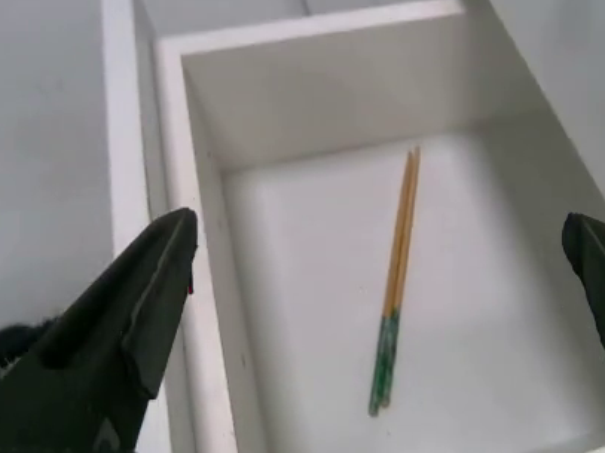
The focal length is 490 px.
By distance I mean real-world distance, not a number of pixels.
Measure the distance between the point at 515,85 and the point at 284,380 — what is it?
31.0cm

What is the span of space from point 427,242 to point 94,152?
2.504ft

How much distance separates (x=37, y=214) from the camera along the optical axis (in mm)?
920

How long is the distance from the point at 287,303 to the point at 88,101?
2.698 ft

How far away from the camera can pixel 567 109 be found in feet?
0.73

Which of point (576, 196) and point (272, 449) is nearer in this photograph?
point (272, 449)

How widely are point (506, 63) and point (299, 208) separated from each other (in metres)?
0.21

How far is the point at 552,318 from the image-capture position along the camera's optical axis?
0.39m

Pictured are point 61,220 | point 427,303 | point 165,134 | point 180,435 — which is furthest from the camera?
point 61,220

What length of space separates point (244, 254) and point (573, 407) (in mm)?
291

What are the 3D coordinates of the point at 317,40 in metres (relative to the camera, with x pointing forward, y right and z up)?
(0.343, 0.011, 0.130)

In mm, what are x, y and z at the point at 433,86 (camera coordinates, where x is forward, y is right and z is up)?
(391, 107, 114)

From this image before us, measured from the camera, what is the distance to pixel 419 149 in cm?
45.2

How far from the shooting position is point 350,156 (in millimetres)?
445

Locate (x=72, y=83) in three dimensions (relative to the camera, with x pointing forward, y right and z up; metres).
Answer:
(1.057, -0.475, 0.296)

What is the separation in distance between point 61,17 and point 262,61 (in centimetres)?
101.8

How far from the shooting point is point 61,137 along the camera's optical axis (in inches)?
39.23

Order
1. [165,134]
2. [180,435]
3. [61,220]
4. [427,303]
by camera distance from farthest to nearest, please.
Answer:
[61,220] → [427,303] → [165,134] → [180,435]

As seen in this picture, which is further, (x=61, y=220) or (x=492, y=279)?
(x=61, y=220)

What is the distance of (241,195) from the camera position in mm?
445

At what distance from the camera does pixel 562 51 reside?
22.0 cm

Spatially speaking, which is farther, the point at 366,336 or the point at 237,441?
the point at 366,336

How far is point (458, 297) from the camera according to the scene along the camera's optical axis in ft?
1.31
